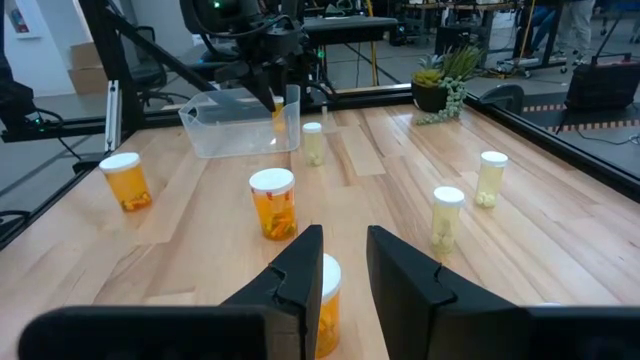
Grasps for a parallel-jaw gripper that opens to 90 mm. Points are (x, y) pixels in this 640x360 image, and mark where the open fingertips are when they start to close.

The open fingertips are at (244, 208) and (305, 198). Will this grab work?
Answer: Yes

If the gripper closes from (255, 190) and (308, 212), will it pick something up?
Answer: Yes

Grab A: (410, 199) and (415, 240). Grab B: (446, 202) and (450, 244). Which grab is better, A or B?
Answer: B

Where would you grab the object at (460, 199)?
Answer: [[419, 216], [471, 226]]

